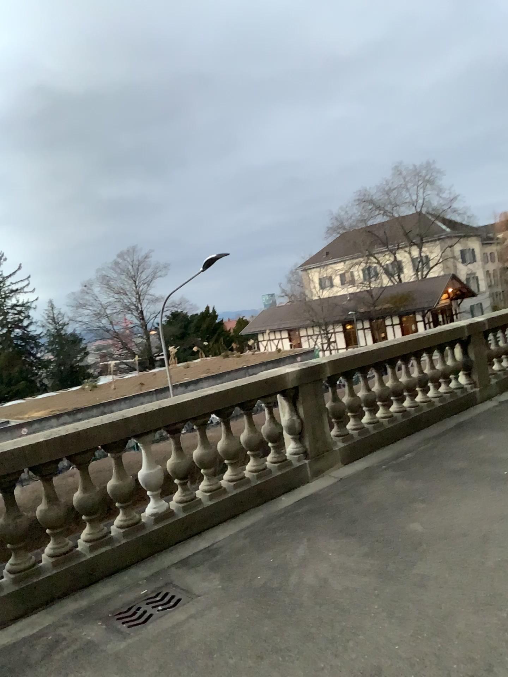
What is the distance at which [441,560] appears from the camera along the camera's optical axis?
3.21 meters

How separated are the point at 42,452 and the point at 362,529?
88.2 inches

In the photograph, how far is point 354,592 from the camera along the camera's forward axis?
3.05 meters

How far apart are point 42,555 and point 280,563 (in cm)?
158

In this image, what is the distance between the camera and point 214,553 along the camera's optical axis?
4023 mm

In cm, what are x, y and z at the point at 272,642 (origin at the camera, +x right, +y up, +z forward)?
(10, -152, 273)

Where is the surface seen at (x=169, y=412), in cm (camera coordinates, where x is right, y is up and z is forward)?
(-65, -64, 437)

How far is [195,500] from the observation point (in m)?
4.54

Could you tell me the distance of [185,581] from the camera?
11.9ft

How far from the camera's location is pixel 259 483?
494 cm

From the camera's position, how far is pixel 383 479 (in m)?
4.89

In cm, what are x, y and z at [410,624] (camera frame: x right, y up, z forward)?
(74, -139, 265)

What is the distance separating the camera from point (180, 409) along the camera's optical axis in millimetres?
4434

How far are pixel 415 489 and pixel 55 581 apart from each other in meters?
2.74

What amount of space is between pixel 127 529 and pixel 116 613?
0.78 meters

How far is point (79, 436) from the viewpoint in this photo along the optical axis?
3.90 meters
